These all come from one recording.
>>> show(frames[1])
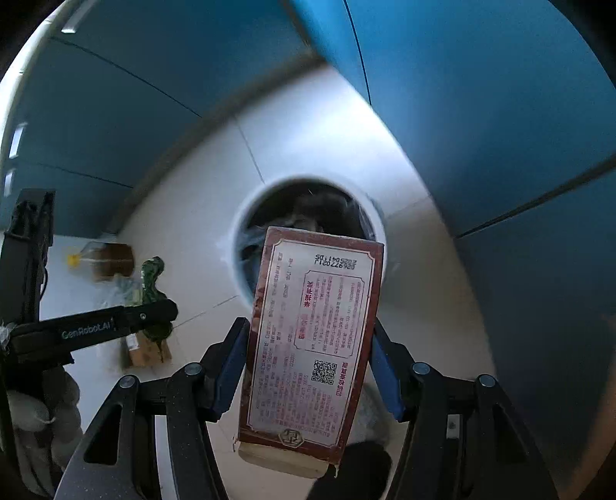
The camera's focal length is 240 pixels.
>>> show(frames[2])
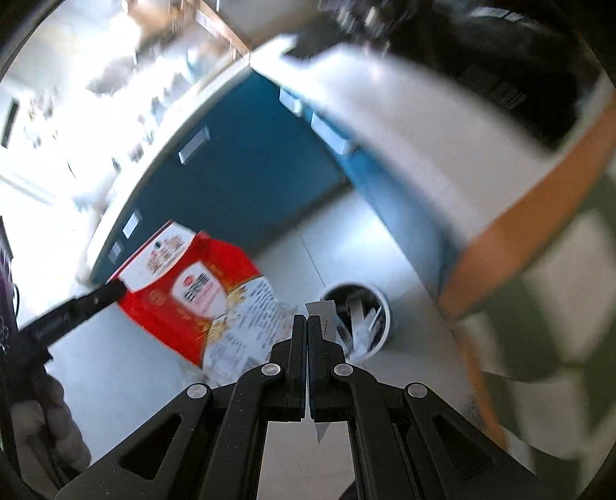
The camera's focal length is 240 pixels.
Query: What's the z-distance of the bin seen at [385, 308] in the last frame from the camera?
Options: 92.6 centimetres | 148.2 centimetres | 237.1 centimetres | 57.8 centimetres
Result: 57.8 centimetres
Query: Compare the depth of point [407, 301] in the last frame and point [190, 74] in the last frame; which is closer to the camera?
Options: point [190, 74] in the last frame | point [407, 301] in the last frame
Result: point [190, 74] in the last frame
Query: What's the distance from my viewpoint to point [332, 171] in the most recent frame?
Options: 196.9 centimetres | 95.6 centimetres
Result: 95.6 centimetres
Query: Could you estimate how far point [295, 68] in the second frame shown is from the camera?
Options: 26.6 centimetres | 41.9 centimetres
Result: 26.6 centimetres
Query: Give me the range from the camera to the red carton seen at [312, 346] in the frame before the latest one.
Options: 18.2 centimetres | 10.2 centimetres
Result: 10.2 centimetres
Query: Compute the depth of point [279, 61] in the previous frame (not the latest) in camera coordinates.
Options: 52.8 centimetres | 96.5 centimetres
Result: 52.8 centimetres
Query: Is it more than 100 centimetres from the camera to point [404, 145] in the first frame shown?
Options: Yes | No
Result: No
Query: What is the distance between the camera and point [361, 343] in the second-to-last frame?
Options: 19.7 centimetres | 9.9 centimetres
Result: 9.9 centimetres
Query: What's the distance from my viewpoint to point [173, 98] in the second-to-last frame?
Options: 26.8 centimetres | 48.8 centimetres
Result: 48.8 centimetres
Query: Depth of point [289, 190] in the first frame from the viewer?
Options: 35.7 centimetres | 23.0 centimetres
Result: 35.7 centimetres
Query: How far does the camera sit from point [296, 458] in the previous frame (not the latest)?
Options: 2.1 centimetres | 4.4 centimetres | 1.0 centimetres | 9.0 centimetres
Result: 9.0 centimetres
